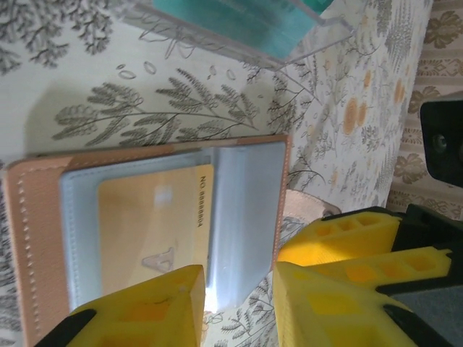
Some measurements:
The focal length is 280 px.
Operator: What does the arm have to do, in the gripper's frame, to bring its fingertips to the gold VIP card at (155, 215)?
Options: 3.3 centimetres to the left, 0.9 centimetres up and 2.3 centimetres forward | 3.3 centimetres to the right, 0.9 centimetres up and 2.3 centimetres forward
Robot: 3.3 centimetres to the left, 0.9 centimetres up and 2.3 centimetres forward
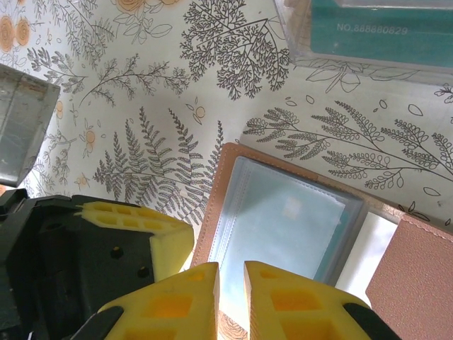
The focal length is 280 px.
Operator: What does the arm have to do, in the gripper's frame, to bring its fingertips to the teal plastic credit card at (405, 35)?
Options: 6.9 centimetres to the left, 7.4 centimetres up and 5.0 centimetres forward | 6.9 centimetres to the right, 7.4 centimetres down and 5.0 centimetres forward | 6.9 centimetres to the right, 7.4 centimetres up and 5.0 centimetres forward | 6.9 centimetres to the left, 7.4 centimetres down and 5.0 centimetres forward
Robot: 6.9 centimetres to the right, 7.4 centimetres up and 5.0 centimetres forward
